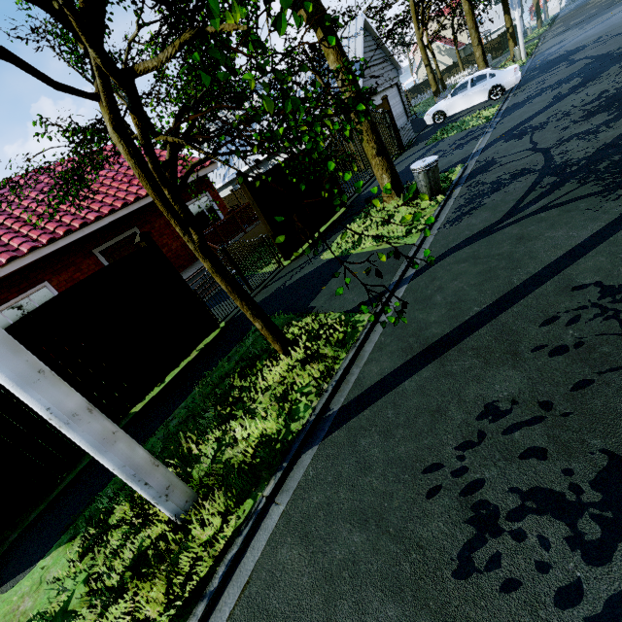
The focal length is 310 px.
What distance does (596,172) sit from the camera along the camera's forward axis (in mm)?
5191

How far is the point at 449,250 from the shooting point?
18.0 feet

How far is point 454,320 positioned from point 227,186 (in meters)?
26.0

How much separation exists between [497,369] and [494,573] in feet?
5.59

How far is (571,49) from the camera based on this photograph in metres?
17.1

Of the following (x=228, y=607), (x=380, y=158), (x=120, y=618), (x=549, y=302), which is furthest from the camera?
(x=380, y=158)

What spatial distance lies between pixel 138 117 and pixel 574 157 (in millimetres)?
7554

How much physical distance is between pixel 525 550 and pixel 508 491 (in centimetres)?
36

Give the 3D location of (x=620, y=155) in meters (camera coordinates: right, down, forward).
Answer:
(5.21, -2.61, 5.24)

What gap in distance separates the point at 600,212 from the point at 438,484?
174 inches

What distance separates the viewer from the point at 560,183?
18.0 feet

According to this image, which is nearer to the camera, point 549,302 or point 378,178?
point 549,302

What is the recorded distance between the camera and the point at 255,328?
6.48 m

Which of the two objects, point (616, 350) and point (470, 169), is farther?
point (470, 169)

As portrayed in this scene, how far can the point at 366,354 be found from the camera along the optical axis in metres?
4.29

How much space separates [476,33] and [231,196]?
59.8 feet

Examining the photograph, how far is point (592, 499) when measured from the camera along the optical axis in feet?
6.47

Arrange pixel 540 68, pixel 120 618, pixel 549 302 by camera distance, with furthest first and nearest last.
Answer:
pixel 540 68 → pixel 549 302 → pixel 120 618

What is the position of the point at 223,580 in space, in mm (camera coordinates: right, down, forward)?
(-761, 2334, 2691)

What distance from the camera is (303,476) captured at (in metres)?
3.18

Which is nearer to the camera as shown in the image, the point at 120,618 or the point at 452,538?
the point at 452,538

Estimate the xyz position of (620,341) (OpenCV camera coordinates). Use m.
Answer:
(2.68, 0.27, 2.70)

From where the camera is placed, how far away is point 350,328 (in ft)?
16.3
